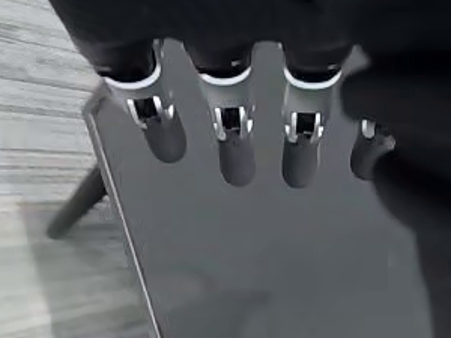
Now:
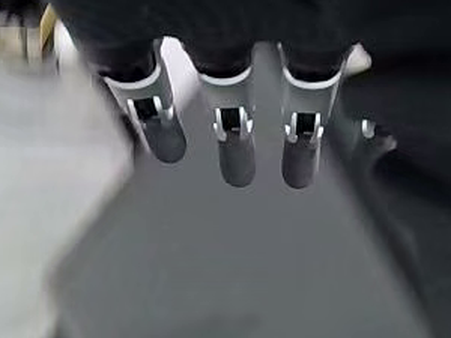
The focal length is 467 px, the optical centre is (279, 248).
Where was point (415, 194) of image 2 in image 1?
on the gripper
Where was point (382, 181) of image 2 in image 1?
on the gripper
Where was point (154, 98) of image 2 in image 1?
on the gripper
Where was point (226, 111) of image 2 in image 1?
on the gripper
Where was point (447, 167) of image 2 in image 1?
on the gripper
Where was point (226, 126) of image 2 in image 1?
on the gripper
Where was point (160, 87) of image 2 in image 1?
on the gripper
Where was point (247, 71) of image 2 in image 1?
on the gripper
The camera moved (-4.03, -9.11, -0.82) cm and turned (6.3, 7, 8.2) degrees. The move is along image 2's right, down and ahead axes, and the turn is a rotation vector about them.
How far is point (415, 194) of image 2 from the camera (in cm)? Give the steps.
Same point in image 1: it moves with the camera, so can't triangulate
Depth ≈ 7.0 cm
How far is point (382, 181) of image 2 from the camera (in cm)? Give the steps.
Same point in image 1: it moves with the camera, so can't triangulate
Depth ≈ 7.7 cm
